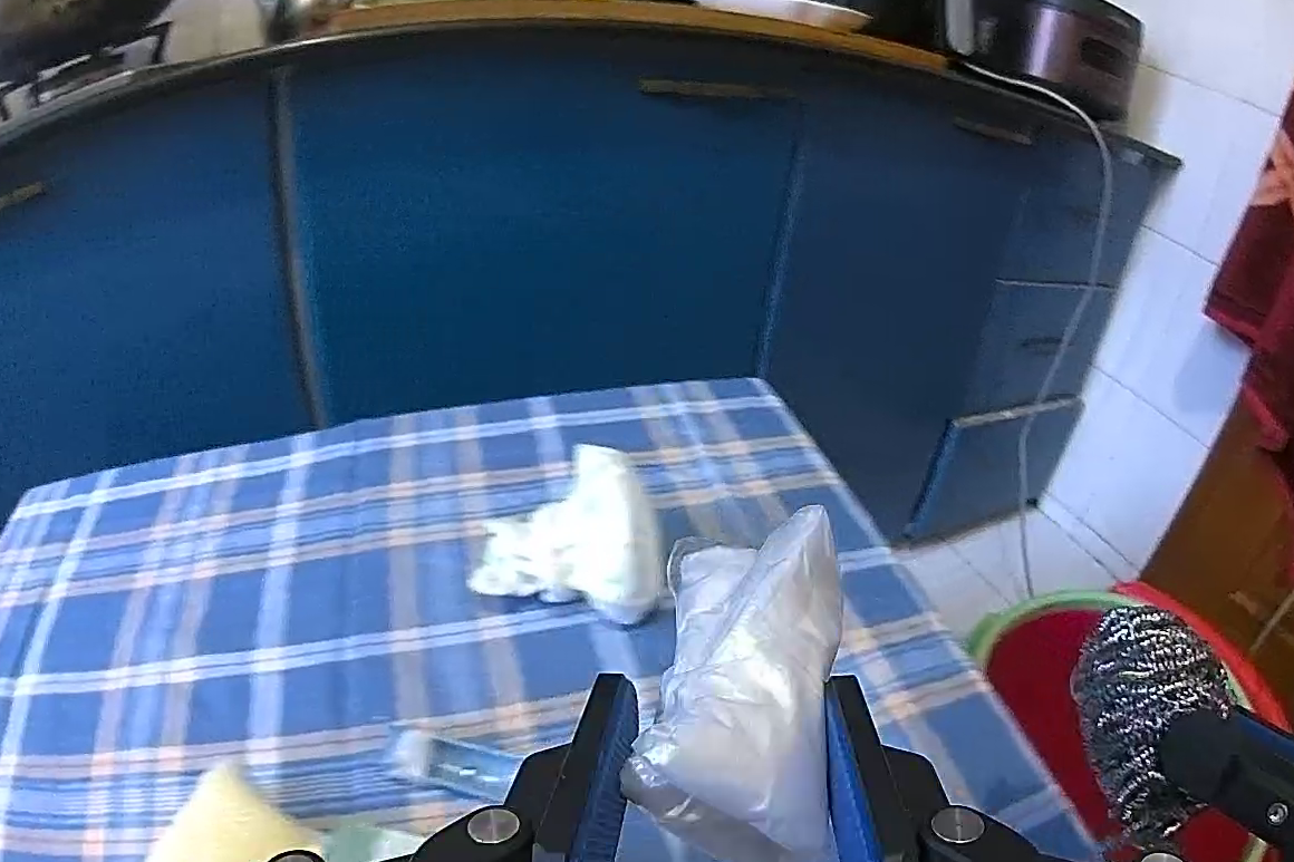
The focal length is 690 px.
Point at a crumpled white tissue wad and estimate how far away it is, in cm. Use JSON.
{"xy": [582, 535], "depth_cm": 28.0}
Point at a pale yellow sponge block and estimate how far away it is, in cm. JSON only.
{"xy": [198, 859], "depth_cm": 15.3}
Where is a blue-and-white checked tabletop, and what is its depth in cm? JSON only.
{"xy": [192, 558], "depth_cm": 27.6}
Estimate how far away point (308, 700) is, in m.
0.23
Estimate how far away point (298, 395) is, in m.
0.50
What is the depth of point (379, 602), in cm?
28.0
